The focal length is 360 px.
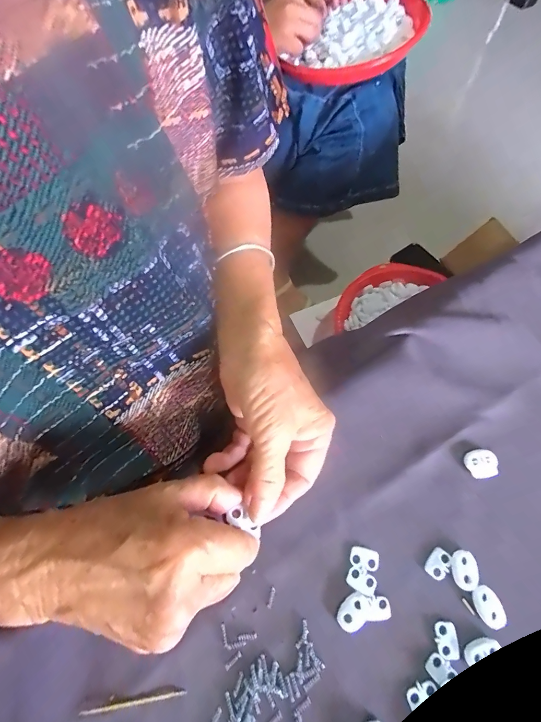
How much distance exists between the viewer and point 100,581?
0.526ft

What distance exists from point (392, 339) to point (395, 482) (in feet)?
0.409

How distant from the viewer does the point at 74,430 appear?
232 millimetres

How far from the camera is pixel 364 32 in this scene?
58.7cm

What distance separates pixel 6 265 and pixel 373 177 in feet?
2.180

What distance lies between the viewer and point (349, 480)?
266 mm

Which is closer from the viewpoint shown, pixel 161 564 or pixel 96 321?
pixel 161 564

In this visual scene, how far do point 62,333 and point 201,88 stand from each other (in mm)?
151

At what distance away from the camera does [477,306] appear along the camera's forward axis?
0.321 m

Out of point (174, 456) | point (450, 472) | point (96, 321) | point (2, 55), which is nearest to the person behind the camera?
point (2, 55)

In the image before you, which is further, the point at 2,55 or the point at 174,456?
the point at 174,456

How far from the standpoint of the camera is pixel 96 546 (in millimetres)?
165

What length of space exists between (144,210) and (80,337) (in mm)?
77

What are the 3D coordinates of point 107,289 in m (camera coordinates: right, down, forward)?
(-0.085, -0.037, 0.187)

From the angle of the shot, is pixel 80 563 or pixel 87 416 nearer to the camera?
pixel 80 563

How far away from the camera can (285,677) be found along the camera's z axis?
21.4cm

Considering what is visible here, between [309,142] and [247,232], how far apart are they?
46.0cm

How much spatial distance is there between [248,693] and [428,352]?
264 mm

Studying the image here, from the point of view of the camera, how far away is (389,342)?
12.75 inches

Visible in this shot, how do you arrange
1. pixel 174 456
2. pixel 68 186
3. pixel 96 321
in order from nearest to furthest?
pixel 68 186
pixel 96 321
pixel 174 456

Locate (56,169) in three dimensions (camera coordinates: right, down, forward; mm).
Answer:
(-87, -78, 145)

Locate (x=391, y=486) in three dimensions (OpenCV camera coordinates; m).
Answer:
(0.088, 0.092, 0.262)

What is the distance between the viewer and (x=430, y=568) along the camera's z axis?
23.6cm
